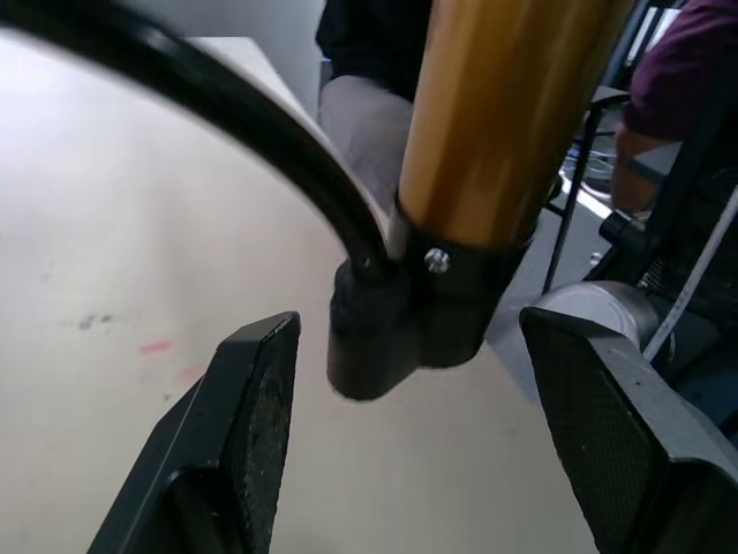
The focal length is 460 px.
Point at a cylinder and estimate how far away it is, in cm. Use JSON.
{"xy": [513, 68], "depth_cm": 5.8}
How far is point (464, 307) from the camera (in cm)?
8.2
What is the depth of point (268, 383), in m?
0.071
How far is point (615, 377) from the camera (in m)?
0.066
